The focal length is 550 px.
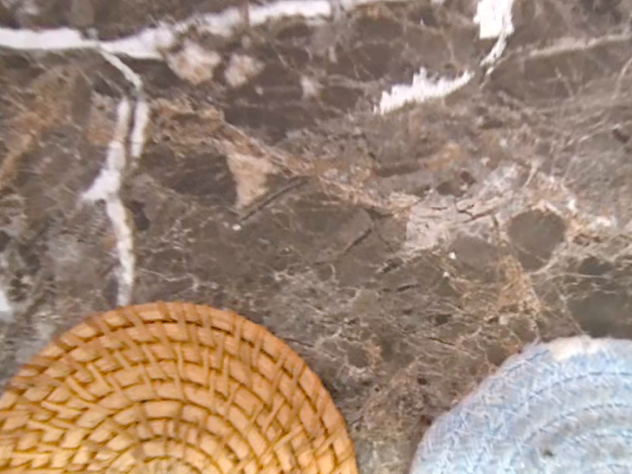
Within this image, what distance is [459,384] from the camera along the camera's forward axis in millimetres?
148

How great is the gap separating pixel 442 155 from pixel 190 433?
102mm

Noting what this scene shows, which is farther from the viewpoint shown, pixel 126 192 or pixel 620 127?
pixel 126 192

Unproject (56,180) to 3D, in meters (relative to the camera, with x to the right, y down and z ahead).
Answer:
(-0.071, -0.013, 0.182)

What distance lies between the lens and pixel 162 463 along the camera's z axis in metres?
0.157

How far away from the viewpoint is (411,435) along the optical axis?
0.149 metres

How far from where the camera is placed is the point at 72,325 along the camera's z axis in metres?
0.174

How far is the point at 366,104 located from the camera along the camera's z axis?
0.168m

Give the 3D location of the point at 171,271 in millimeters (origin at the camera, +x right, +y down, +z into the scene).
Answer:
(-39, 11, 171)

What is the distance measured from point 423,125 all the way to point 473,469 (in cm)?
9.3

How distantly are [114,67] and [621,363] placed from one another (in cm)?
16.5

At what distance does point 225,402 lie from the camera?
0.511 ft

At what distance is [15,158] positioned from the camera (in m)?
0.185

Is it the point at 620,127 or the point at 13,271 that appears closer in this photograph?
the point at 620,127

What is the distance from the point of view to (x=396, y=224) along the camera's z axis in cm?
16.0

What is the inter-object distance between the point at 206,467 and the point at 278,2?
12.7 cm

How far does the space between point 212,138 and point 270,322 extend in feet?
0.173

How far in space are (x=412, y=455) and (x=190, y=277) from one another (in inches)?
3.13

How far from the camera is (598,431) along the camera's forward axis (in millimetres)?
132

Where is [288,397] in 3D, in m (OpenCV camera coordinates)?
(-0.007, 0.042, 0.153)

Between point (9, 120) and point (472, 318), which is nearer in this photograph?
point (472, 318)
